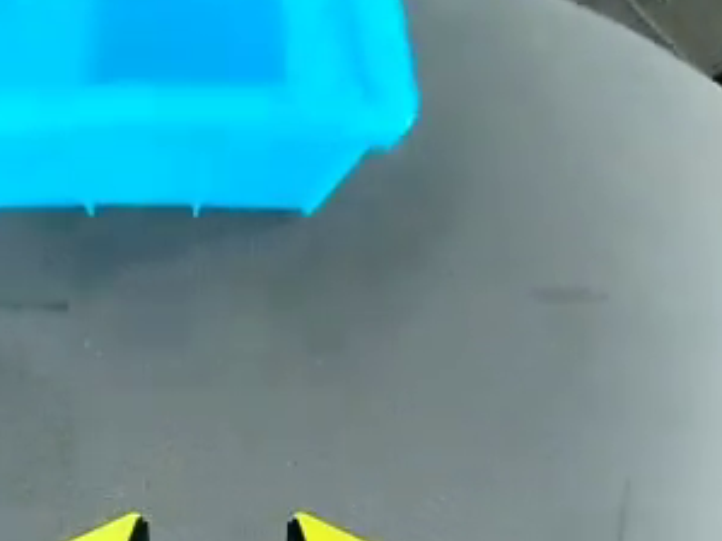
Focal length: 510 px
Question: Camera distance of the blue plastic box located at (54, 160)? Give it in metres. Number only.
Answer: 0.106

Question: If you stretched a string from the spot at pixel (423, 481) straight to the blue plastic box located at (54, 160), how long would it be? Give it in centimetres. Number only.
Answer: 15.2

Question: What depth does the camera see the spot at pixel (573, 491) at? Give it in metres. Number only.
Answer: 0.190

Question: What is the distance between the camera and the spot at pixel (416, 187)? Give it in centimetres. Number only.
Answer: 18.8

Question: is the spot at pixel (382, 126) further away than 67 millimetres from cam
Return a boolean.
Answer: true

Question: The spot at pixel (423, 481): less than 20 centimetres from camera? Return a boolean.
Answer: true

